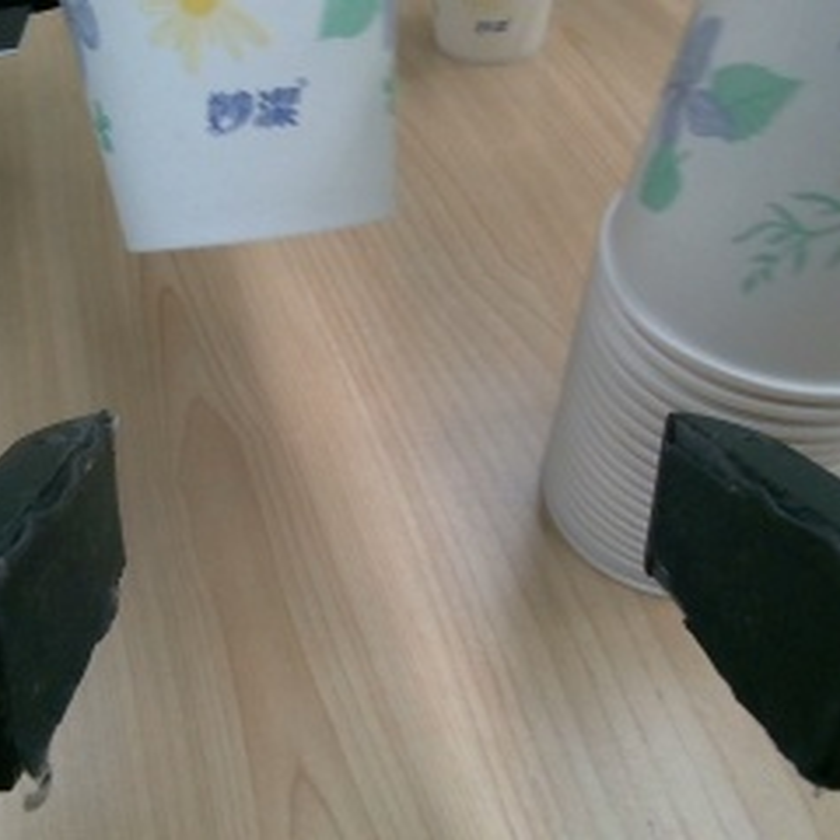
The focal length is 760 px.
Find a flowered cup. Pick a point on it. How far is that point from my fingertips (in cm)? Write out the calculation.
Where the fingertips would meet: at (384, 464), depth: about 11.2 cm
Flowered cup: at (239, 89), depth: about 12.1 cm
Ahead = object depth - fingertip depth = 12.1 - 11.2 = 0.9 cm
Right of the fingertips: about -2.2 cm
Down from the fingertips: about -5.9 cm
Total distance = sqrt(ahead^2 + right^2 + down^2) = sqrt(0.9^2 + (-2.2)^2 + (-5.9)^2) = 6.4 cm
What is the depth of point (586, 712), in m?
0.20
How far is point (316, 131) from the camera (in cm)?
12.7
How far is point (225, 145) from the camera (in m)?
0.13
